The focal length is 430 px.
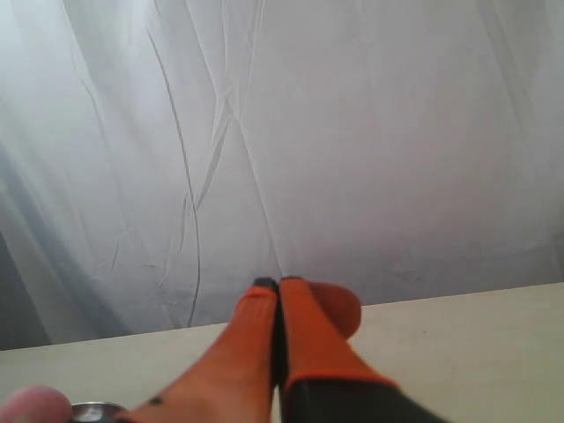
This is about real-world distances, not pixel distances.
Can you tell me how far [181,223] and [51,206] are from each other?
33.2 cm

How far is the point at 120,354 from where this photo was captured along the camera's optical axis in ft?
2.49

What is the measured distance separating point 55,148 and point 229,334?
3.317 feet

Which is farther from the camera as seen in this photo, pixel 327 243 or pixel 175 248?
pixel 175 248

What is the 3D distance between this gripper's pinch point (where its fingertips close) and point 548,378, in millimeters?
467

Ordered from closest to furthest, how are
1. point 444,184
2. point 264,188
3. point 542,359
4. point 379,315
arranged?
point 542,359 → point 379,315 → point 444,184 → point 264,188

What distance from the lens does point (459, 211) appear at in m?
0.76

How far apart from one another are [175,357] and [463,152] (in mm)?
583

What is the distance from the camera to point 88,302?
1.04 meters

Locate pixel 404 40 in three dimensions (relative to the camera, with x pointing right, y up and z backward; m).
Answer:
(0.207, 0.257, -0.731)

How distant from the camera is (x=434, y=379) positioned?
49.8cm

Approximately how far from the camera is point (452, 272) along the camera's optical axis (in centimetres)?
78.6

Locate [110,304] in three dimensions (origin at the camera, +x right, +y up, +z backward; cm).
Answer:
(-39.5, -25.7, -101.3)

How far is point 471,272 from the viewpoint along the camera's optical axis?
2.553 ft

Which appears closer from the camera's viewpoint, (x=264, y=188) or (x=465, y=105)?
(x=465, y=105)

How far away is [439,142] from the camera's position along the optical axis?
748 millimetres

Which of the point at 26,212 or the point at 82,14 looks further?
the point at 26,212

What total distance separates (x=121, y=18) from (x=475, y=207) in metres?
0.75

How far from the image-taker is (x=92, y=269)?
3.304ft

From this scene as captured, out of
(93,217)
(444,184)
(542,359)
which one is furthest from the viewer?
(93,217)

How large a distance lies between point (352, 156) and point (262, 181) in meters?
0.18

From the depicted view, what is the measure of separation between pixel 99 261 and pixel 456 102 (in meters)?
0.81

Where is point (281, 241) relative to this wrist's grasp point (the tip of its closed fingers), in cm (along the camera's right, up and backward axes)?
(0.1, -6.4, -73.9)

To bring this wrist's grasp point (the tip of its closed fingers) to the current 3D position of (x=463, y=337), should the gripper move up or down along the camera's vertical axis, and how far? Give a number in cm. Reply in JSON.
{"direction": "down", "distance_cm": 15.3}

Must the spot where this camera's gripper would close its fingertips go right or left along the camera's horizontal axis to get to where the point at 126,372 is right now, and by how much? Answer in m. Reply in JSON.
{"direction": "left", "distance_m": 0.243}

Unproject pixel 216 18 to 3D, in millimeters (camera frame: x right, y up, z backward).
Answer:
(-119, 324, -807)

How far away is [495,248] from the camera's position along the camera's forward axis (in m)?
0.76
